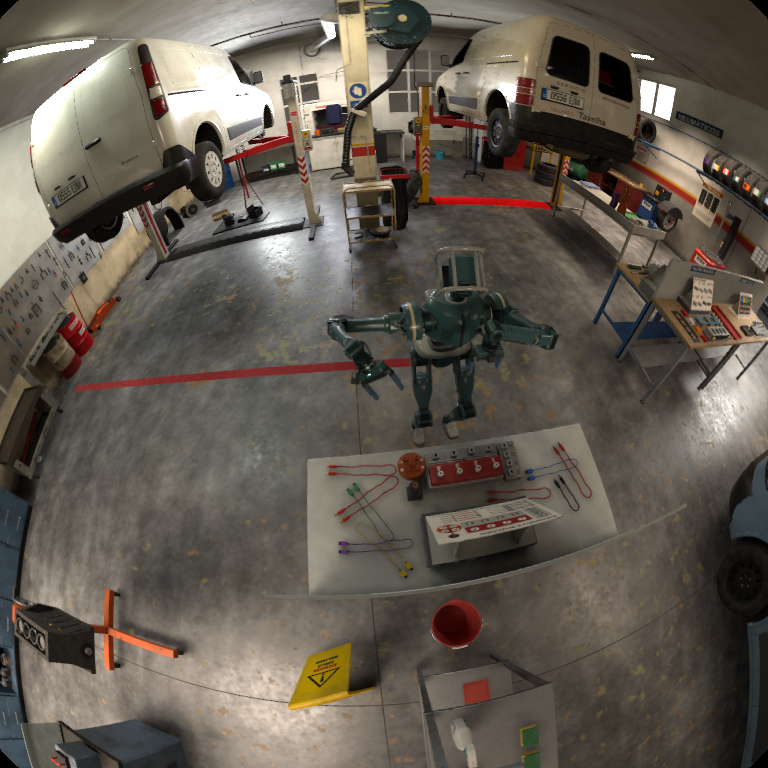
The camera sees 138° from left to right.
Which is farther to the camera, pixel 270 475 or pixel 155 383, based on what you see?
pixel 155 383

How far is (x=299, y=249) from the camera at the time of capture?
13.902 feet

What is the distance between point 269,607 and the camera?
1.637 meters

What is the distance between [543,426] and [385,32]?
454.7 cm

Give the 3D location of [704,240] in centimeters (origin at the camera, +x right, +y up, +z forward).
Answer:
(622.1, 278.5, 347.7)

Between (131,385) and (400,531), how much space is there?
3.434 meters

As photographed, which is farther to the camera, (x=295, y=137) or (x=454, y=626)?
(x=295, y=137)

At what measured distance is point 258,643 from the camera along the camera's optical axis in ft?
4.836

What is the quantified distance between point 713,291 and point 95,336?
813.3cm

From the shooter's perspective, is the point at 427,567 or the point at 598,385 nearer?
the point at 427,567

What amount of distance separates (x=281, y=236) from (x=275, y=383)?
3069 mm

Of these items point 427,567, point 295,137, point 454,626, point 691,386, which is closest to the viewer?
point 427,567

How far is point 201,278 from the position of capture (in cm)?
405.3

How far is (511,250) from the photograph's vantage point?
13.102ft

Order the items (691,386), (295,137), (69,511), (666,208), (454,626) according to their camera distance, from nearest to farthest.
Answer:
1. (454,626)
2. (69,511)
3. (691,386)
4. (295,137)
5. (666,208)

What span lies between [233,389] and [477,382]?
2196 mm

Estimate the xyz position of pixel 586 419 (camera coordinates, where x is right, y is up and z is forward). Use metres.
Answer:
(1.734, -0.304, 2.347)

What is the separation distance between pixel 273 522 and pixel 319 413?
0.943 metres

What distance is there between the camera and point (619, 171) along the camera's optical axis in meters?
5.207

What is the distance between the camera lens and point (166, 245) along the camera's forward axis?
5.119m

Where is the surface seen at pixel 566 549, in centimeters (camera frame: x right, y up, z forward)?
(78.8, -71.5, 109.5)

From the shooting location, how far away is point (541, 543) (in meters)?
1.130

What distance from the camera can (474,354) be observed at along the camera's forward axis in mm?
1193
